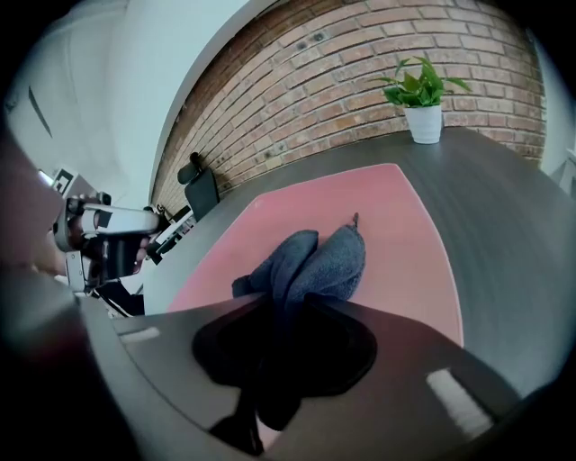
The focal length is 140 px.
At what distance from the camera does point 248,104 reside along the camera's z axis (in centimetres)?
51.7

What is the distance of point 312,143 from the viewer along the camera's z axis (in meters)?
0.549

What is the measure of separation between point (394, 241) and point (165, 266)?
68.6 centimetres

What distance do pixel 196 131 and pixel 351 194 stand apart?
42.57 inches

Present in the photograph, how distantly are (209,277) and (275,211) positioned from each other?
7.53 inches

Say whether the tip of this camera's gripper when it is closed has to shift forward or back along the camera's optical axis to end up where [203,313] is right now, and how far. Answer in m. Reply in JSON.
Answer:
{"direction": "back", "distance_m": 0.050}

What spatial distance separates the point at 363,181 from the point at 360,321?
0.245 meters

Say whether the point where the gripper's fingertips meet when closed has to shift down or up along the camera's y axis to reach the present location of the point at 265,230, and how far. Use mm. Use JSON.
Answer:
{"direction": "up", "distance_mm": 43}

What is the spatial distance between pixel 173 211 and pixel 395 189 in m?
3.017

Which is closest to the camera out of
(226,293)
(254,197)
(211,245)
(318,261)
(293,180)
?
(318,261)

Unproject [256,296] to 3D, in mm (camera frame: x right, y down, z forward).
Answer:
(-22, 50, 88)

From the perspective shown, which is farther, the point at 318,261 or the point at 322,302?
the point at 318,261

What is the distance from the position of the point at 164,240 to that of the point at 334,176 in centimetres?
151.8

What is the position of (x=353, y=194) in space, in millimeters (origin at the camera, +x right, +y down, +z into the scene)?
(111, -51, 215)

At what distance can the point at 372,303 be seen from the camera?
3.60 inches

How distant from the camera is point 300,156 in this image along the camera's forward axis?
615 millimetres

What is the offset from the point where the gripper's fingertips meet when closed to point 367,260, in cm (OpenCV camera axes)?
(8.7, -1.7, 1.6)

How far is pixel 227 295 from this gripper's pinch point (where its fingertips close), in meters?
0.111

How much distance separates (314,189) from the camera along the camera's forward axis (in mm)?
295

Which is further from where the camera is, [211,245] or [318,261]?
[211,245]

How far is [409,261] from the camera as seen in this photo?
0.324ft

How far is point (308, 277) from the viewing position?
0.096 metres

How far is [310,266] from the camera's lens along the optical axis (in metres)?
0.101

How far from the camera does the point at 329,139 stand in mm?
506

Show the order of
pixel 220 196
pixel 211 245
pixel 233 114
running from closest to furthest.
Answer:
pixel 211 245, pixel 233 114, pixel 220 196

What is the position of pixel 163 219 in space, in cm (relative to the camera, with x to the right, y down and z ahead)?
(-261.6, -11.7, 227.1)

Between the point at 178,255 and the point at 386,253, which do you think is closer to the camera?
the point at 386,253
